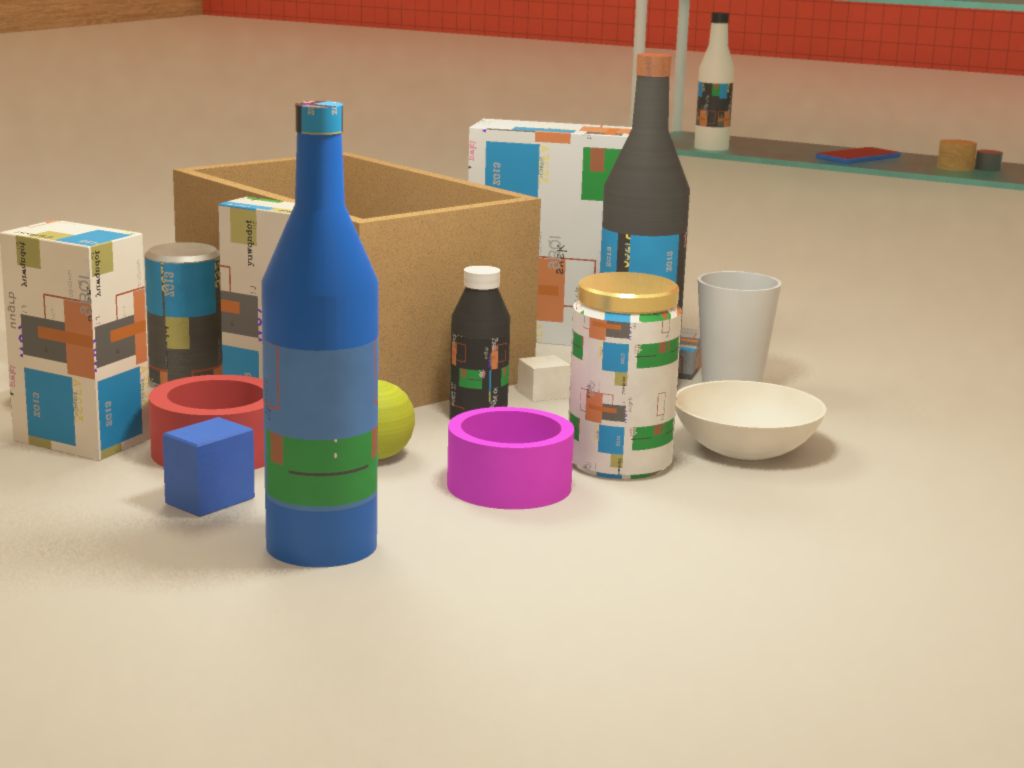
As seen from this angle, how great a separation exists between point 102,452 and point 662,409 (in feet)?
1.429

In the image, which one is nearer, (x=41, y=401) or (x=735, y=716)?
(x=735, y=716)

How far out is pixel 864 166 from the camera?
8.686 ft

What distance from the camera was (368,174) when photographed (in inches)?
62.83

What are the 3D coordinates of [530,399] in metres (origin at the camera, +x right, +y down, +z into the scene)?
(0.016, 0.014, 1.418)

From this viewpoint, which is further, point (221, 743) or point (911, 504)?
point (911, 504)

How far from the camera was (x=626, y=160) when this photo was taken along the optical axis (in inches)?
54.46

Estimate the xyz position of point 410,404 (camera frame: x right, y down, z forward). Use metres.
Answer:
(-0.080, 0.016, 1.253)

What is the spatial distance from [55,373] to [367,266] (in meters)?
0.340

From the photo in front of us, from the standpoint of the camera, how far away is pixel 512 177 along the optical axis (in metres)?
1.553

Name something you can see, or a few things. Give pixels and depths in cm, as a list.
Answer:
- jar (624,374): 120.4 cm

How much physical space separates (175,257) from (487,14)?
11.826 feet

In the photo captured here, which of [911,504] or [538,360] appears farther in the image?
[538,360]

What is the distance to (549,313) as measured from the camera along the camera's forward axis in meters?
1.586

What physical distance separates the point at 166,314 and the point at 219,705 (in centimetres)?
58.0

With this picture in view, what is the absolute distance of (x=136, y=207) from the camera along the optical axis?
2.188 meters

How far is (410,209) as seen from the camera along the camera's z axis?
1.554 meters

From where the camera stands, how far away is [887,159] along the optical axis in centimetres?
272.6
